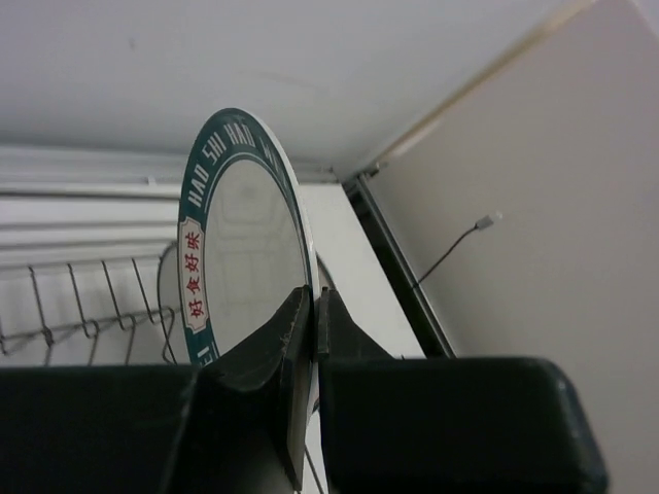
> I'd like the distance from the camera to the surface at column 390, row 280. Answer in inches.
Close to 40.5 in.
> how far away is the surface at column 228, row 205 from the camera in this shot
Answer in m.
The camera is 0.214 m from the surface at column 228, row 205.
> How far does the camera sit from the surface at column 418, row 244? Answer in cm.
It's roughly 98.2 cm from the lens.
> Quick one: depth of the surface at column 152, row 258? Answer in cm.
Approximately 46.5 cm.
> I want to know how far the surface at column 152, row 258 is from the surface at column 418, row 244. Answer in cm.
It's about 66.4 cm.
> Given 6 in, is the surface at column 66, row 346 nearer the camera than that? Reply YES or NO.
NO
